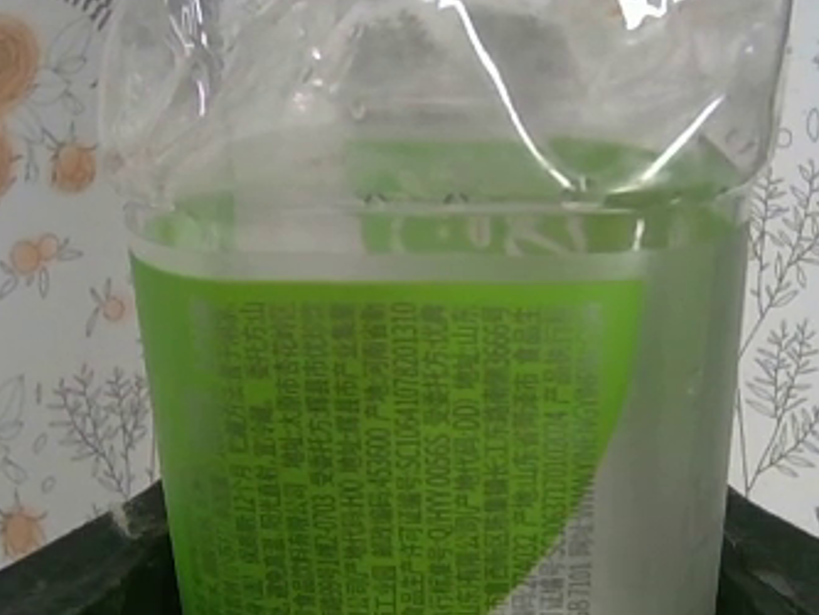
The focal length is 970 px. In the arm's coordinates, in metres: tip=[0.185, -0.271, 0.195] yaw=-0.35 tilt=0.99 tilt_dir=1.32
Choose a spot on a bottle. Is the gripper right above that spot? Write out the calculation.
Bottle: pixel (343, 244)
Where the gripper would land: (448, 443)
Gap right in the image ≈ 0.007 m (measured parallel to the ground, though from here the point appears left of the landing spot)
Gap up in the image ≈ 0.015 m
Image right, in the arm's axes = (cos(yaw), sin(yaw)) = (cos(-0.35), sin(-0.35)) = (0.939, -0.343)
Image up, in the arm's axes = (-sin(yaw), cos(yaw)) = (0.343, 0.939)
Move = gap right * image right + gap up * image up = 0.007 * (0.939, -0.343) + 0.015 * (0.343, 0.939) = (0.012, 0.012) m
New position = tip + move = (0.185, -0.271) + (0.012, 0.012) = (0.197, -0.259) m
Distance to move = sqrt(0.012^2 + 0.012^2) = 0.017 m
Lined up (within 0.02 m)? 0.017 < 0.02, so yes
